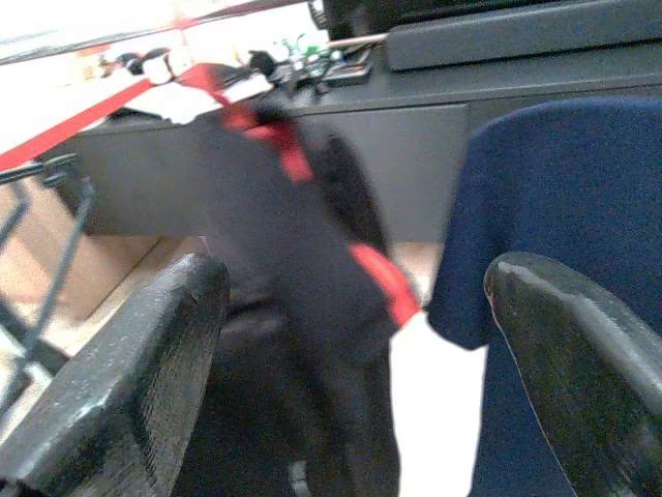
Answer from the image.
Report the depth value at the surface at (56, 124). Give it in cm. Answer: 49.0 centimeters
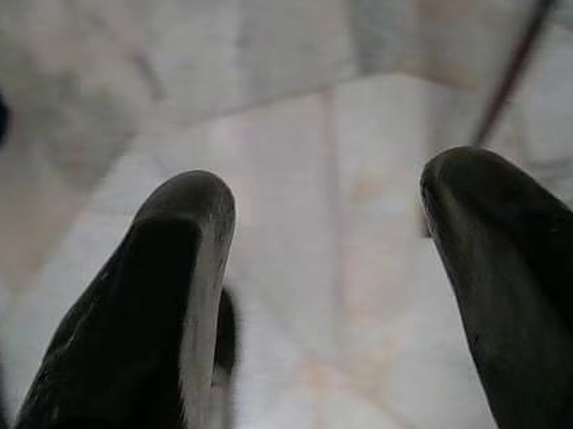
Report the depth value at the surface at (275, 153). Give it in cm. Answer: 63.4 centimeters
